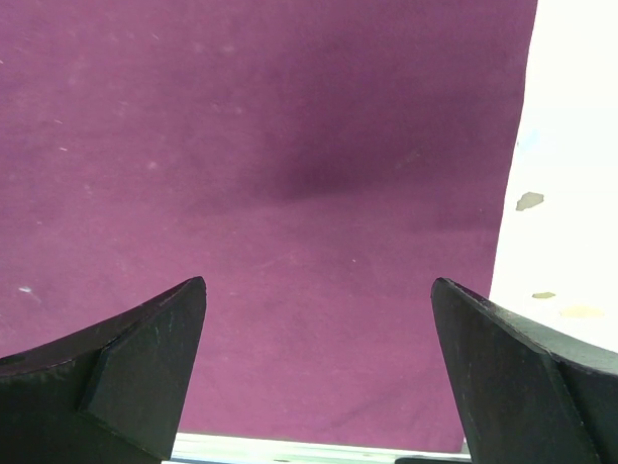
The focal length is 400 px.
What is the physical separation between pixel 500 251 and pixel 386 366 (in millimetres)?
107

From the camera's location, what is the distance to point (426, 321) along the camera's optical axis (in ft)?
0.68

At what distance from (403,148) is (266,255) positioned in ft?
0.28

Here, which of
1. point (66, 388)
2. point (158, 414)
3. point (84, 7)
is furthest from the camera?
point (84, 7)

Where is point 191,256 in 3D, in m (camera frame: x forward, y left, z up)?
(0.203, 0.060, -0.012)

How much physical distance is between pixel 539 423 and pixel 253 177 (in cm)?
12.8

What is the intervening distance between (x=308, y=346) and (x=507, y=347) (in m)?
0.16

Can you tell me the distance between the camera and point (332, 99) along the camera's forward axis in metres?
0.14

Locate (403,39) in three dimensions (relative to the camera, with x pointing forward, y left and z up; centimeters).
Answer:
(12.3, -2.9, 6.0)

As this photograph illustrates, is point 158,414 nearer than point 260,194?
Yes

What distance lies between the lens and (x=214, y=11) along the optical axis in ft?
0.42

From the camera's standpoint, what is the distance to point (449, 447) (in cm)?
29.6

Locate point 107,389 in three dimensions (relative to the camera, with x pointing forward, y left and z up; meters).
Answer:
(0.082, 0.042, -0.033)

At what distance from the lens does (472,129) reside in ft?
0.45

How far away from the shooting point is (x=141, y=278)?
22.2 centimetres

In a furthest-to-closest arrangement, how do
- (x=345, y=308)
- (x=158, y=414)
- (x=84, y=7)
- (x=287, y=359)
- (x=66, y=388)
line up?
(x=287, y=359) → (x=345, y=308) → (x=84, y=7) → (x=158, y=414) → (x=66, y=388)

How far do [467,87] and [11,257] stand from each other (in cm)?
25.0

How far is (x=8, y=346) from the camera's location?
0.30 metres

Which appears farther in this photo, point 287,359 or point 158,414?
point 287,359

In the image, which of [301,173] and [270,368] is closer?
[301,173]

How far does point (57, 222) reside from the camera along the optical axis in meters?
0.20

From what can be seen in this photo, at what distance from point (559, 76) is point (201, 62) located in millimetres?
118

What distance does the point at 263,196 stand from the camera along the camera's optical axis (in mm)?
172
